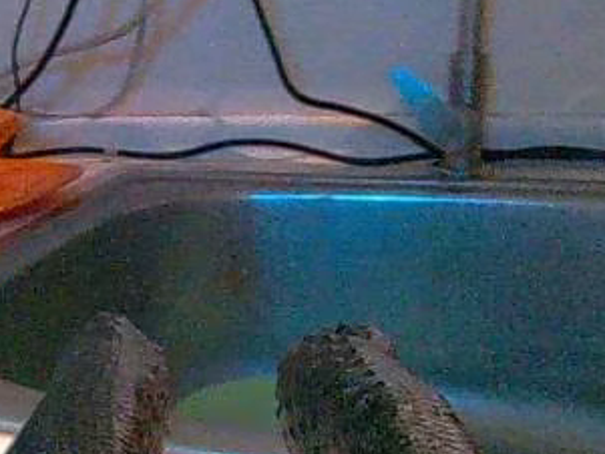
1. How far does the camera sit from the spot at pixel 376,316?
60.4 centimetres.
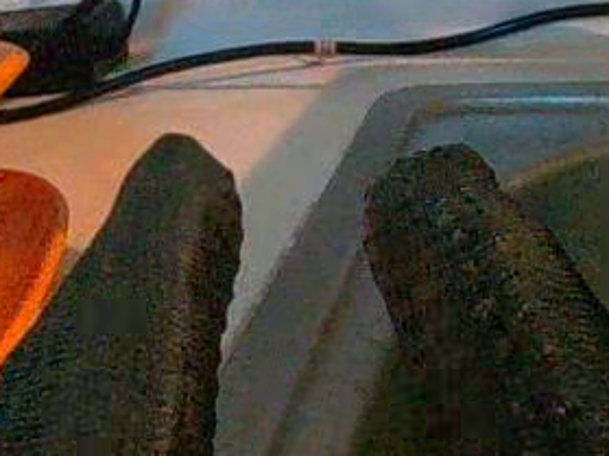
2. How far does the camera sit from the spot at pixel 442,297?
8.3 centimetres.
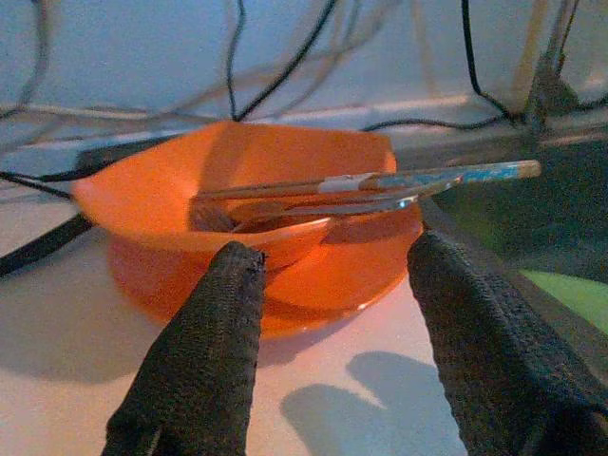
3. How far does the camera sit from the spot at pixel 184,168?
28.8 centimetres.
